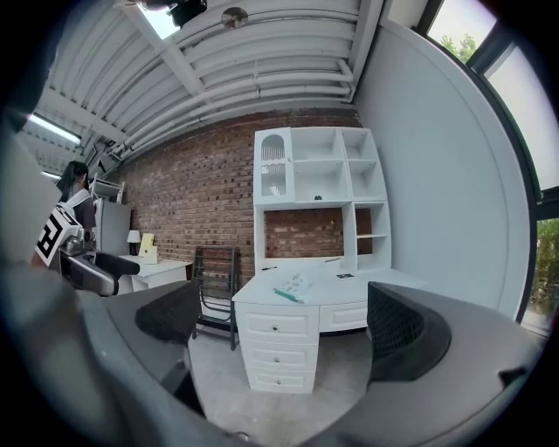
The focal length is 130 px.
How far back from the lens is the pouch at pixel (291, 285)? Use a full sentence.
The z-distance from the camera to the pouch at pixel (291, 285) is 62.9 centimetres.

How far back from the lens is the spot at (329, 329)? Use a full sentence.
The z-distance from the camera to the spot at (329, 329) is 48.3 centimetres.

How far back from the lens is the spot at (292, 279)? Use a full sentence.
The z-distance from the camera to the spot at (292, 279) is 67.2 centimetres.

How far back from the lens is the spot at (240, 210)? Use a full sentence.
The z-distance from the camera to the spot at (240, 210) is 128.9 centimetres.

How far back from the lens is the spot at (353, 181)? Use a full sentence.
The z-distance from the camera to the spot at (353, 181) is 110.1 centimetres.

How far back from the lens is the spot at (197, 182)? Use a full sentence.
The z-distance from the camera to the spot at (197, 182) is 137.9 centimetres.

